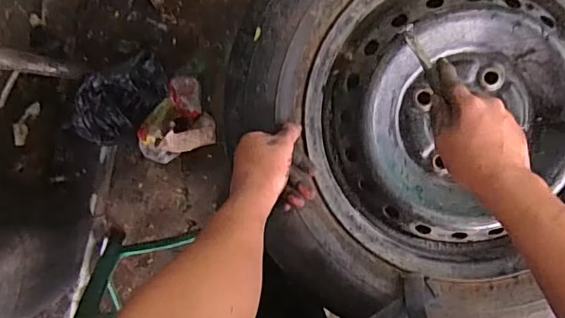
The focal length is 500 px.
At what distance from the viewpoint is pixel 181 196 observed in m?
1.247

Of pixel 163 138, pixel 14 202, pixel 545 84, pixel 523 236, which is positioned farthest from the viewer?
pixel 163 138

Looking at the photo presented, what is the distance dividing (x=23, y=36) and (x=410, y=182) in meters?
0.950

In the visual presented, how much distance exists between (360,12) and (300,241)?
0.277m

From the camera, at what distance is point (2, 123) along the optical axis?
1.119 meters

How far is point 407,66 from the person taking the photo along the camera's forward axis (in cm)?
57.6

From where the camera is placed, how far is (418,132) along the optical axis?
0.597 metres

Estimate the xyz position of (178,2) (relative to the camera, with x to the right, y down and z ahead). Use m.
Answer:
(-0.247, -0.371, 1.178)

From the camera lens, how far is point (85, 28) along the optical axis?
1.056 m

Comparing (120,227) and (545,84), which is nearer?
(545,84)

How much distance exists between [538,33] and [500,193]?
22.3 centimetres

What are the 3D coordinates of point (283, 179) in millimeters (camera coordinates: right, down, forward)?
(1, 22, 528)

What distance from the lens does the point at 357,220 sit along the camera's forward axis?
2.003ft

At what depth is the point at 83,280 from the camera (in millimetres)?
1117

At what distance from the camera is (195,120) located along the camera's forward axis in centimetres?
118.1

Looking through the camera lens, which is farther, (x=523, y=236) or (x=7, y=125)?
(x=7, y=125)

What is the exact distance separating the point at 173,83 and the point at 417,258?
29.51 inches

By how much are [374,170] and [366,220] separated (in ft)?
0.234

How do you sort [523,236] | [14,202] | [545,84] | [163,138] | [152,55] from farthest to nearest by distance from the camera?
[163,138]
[152,55]
[14,202]
[545,84]
[523,236]

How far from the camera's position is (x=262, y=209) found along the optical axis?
48.8 cm

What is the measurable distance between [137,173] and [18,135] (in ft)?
0.941

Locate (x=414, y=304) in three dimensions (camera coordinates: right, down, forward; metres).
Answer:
(0.153, 0.169, 0.575)

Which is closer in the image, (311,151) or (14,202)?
(311,151)
